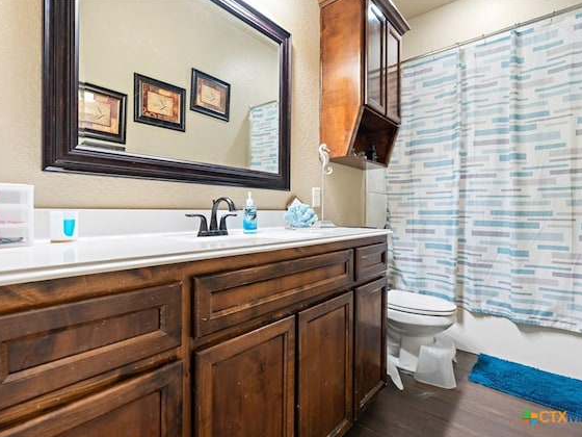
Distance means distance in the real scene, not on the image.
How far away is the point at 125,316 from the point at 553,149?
262 cm

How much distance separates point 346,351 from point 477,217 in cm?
165

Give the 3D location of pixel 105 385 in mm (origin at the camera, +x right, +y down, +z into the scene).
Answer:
(-355, 319, 565)

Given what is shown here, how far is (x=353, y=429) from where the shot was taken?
4.99 ft

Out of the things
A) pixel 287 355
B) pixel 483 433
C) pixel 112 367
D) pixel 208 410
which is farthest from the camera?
pixel 483 433

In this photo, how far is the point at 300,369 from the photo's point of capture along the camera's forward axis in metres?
1.04

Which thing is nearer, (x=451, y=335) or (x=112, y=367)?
(x=112, y=367)

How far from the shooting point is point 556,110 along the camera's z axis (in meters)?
2.08

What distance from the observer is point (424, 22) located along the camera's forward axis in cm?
262

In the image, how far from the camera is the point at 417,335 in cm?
201

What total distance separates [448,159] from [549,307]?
1.20 metres

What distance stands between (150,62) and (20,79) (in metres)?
0.43

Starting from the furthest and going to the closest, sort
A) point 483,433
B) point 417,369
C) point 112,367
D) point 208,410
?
point 417,369
point 483,433
point 208,410
point 112,367

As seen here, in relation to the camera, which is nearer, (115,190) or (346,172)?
(115,190)

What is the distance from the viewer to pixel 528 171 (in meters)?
2.17

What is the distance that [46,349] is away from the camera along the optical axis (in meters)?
0.49

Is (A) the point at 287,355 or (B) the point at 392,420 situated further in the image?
(B) the point at 392,420

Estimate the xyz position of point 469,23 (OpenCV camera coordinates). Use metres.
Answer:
(1.38, -1.51, 2.42)

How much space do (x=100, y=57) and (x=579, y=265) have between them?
2770 mm

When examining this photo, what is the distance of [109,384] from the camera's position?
0.57m

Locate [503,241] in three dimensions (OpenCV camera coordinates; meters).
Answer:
(1.51, 0.17, 2.24)

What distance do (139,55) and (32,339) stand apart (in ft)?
3.39

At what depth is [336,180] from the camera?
2.16 metres
